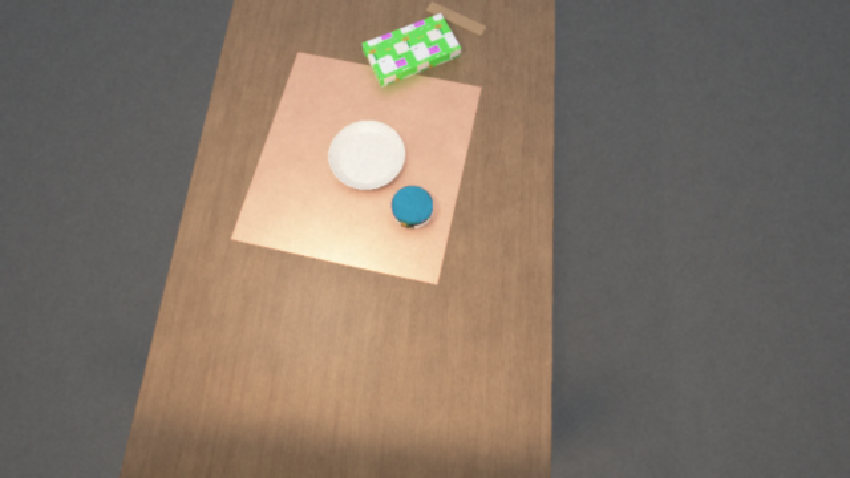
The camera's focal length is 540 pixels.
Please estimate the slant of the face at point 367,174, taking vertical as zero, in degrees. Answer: 90
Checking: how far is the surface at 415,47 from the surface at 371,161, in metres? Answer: 0.287
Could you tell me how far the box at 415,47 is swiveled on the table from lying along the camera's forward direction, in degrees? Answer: 66
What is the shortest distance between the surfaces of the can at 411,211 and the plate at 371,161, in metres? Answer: 0.032
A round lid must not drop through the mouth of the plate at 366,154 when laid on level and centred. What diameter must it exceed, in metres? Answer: 0.158
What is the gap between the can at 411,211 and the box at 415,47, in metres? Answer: 0.261
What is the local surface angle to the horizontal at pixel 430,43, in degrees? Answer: 0
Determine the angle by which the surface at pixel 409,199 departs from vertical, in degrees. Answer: 90
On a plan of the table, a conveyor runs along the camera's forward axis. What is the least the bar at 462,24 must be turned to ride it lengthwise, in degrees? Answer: 60
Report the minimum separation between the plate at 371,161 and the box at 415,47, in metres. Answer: 0.096
